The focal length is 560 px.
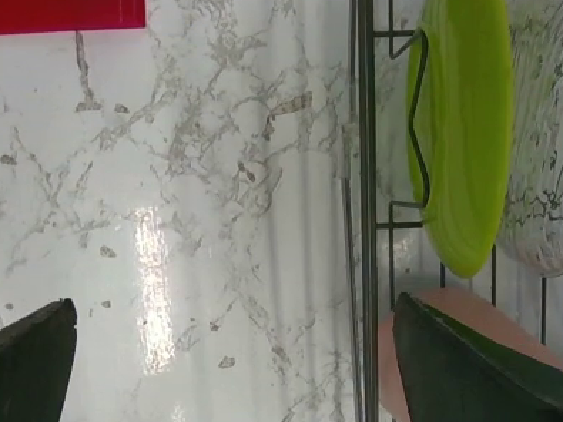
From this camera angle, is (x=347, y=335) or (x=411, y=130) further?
(x=347, y=335)

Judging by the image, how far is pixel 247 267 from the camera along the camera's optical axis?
0.352 meters

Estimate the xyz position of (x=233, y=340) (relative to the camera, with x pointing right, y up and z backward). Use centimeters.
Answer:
(-3.1, -8.3, -35.4)

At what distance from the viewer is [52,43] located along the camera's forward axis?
340 mm

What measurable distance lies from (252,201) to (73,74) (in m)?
0.136

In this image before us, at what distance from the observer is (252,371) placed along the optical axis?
355 millimetres

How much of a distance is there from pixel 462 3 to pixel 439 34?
0.015 metres

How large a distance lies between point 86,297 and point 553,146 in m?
0.274

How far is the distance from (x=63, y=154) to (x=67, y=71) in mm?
51

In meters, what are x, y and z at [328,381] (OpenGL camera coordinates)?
(0.030, -0.110, -0.358)

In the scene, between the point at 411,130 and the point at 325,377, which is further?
the point at 325,377

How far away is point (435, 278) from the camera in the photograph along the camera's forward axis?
0.358 metres

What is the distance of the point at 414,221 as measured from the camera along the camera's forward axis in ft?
1.163

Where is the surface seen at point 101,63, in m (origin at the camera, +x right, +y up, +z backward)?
(-0.111, 0.091, -0.343)

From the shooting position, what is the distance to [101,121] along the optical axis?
1.129ft

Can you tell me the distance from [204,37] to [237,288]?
0.513 feet

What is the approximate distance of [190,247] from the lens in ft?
1.148

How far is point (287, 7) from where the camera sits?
13.63 inches

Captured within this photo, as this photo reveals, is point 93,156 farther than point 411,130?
Yes

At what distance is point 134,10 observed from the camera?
0.335 meters

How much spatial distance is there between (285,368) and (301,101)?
168 millimetres
